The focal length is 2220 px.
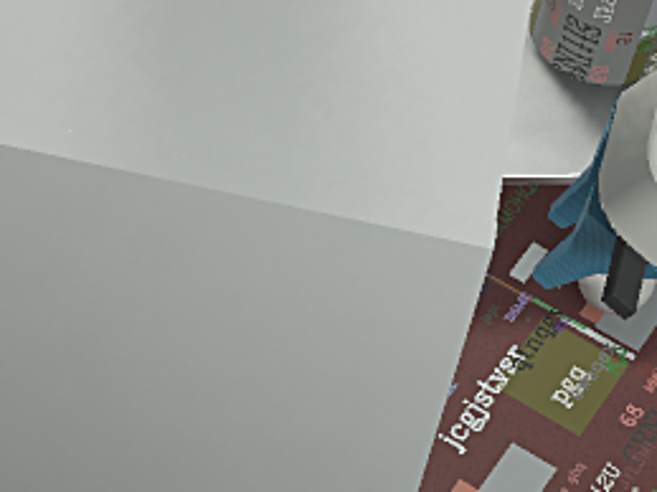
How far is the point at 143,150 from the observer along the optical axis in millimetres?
554

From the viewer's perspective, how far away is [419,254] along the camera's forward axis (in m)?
0.556

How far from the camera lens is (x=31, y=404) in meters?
0.640

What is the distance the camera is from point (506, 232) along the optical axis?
1.281m
